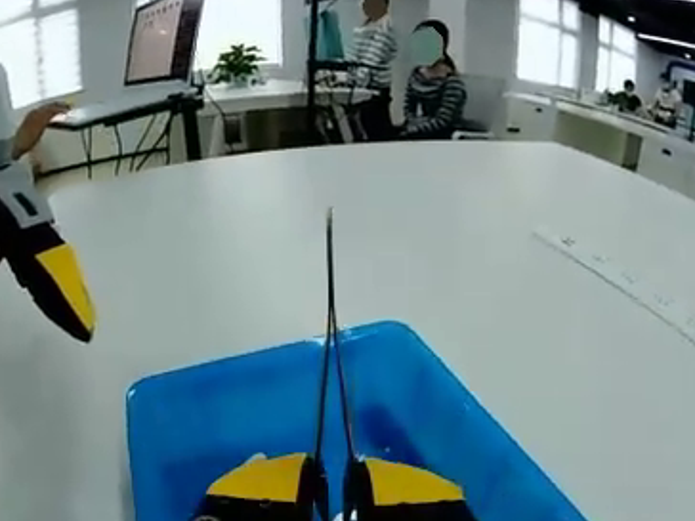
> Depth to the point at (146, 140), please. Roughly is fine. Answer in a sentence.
Relative to the camera, the point at (146, 140) sits at a depth of 3.6 meters.
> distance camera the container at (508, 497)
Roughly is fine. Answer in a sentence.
The camera sees the container at (508, 497) at a depth of 0.1 meters.
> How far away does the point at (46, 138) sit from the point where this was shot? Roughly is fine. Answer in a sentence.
The camera depth at the point at (46, 138) is 3.3 meters.
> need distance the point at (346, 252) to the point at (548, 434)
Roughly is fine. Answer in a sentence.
Measured point to point, the point at (346, 252) and the point at (548, 434) are 0.2 meters apart.
